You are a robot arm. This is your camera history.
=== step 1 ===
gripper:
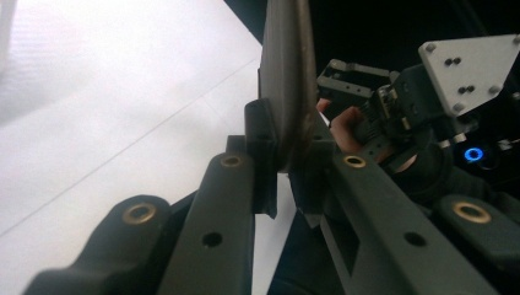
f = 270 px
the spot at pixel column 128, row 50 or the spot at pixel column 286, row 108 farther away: spot at pixel column 128, row 50
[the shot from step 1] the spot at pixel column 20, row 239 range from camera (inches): 7
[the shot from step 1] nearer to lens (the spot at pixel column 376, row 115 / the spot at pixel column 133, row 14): spot at pixel column 376, row 115
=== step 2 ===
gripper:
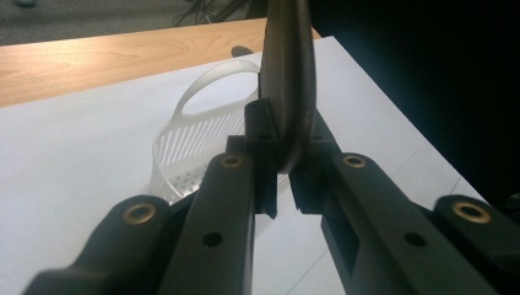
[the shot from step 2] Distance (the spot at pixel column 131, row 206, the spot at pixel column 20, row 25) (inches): 56
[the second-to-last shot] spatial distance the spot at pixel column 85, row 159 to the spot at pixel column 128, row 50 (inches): 6
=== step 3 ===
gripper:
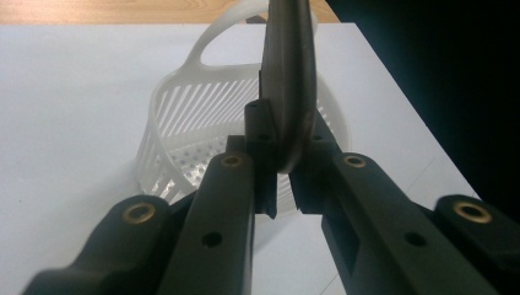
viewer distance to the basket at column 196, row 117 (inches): 8
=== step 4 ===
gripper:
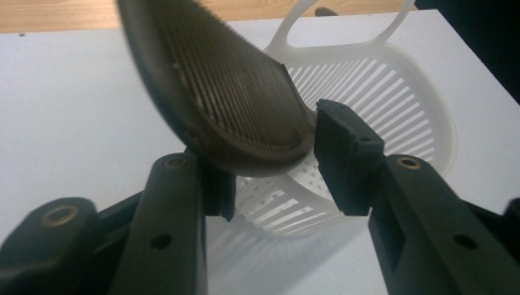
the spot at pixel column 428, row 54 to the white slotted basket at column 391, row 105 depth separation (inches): 8
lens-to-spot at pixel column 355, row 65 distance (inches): 7
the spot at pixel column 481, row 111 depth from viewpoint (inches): 15
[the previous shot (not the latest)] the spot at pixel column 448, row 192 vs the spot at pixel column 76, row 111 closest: spot at pixel column 76, row 111
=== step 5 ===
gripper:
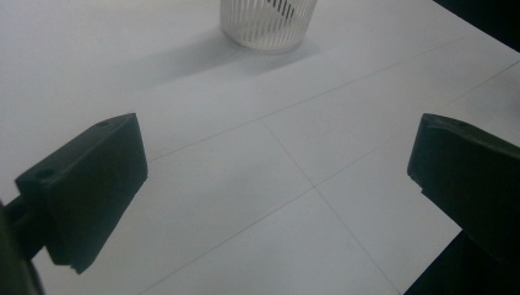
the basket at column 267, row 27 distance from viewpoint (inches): 13
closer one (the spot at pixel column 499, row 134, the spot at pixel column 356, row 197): spot at pixel column 356, row 197
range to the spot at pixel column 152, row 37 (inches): 13
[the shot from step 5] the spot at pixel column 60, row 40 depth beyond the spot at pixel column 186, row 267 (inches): 4
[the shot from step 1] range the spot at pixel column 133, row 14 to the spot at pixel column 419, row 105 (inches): 13
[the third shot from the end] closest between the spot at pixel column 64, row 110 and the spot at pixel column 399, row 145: spot at pixel column 64, row 110
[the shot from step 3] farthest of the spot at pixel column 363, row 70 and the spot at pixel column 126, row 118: spot at pixel column 363, row 70
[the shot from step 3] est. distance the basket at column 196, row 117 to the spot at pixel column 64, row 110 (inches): 4
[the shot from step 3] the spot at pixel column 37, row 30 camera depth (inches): 8
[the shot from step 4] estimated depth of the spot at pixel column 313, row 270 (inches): 7
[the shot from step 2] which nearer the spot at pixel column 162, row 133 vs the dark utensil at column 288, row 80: dark utensil at column 288, row 80
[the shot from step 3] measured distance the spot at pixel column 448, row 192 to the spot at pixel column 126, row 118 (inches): 19
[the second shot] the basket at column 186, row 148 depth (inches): 10
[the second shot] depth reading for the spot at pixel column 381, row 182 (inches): 3
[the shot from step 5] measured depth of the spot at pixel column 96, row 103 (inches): 10
